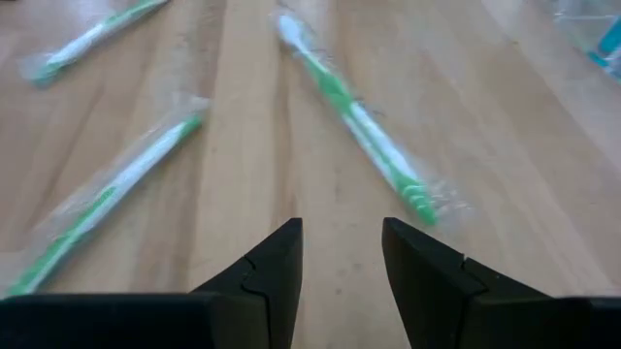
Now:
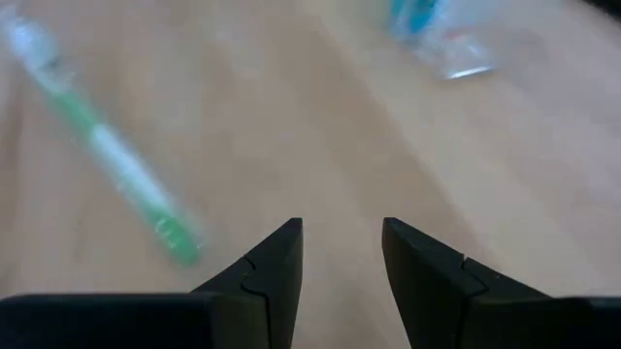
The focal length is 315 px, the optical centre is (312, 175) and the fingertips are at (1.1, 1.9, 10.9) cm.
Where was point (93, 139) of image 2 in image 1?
[351, 112]
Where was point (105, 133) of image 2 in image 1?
[360, 109]
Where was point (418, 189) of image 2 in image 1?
out of view
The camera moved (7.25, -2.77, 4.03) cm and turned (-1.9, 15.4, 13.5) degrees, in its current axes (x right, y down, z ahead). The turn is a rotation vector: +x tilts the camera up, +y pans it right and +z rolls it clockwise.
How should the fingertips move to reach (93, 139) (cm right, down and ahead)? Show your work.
In image 1: (351, 112)
Lens distortion: small
With the camera's turn undone = (351, 112) rotated by (1.9, -15.4, -13.5) degrees = (249, 103)
Parallax in x = 249 − 93 = 156 px
Pixels from centre = 249 − 312 = -63 px
Depth = (focal length × move right − pixels from centre × move ahead) ÷ parallax = (315 × 7.25 − (-63) × 4.03) ÷ 156 = (2283.75 − (-253.89)) ÷ 156 = 2537.64 ÷ 156 = 16.3 cm
Right of the camera = (x − centre x) × depth ÷ focal length = (93 − 312) × 16.3 ÷ 315 = -11.3 cm
Down from the camera = (y − centre y) × depth ÷ focal length = (139 − 175) × 16.3 ÷ 315 = -1.9 cm
From the fingertips = (right, down, depth) − fingertips = (-11.3, -1.9, 16.3) − (1.1, 1.9, 10.9) = (-12.4, -3.8, 5.4) cm
Is that point where the fingertips would close? no
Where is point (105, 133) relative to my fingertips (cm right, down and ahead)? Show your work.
In image 1: (360, 109)
Lens distortion: small
With the camera's turn undone = (360, 109) rotated by (1.9, -15.4, -13.5) degrees = (257, 98)
Parallax in x = 257 − 105 = 152 px
Pixels from centre = 257 − 312 = -55 px
Depth = (focal length × move right − pixels from centre × move ahead) ÷ parallax = (315 × 7.25 − (-55) × 4.03) ÷ 152 = (2283.75 − (-221.65)) ÷ 152 = 2505.4 ÷ 152 = 16.5 cm
Right of the camera = (x − centre x) × depth ÷ focal length = (105 − 312) × 16.5 ÷ 315 = -10.8 cm
Down from the camera = (y − centre y) × depth ÷ focal length = (133 − 175) × 16.5 ÷ 315 = -2.2 cm
From the fingertips = (right, down, depth) − fingertips = (-10.8, -2.2, 16.5) − (1.1, 1.9, 10.9) = (-11.9, -4.1, 5.6) cm
Is that point where the fingertips would close? no
